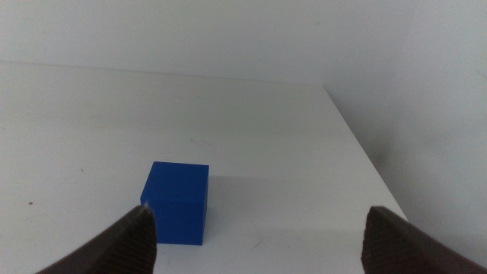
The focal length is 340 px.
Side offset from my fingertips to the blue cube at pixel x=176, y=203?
2.3 inches left

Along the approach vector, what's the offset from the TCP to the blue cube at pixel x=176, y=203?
5.3 inches

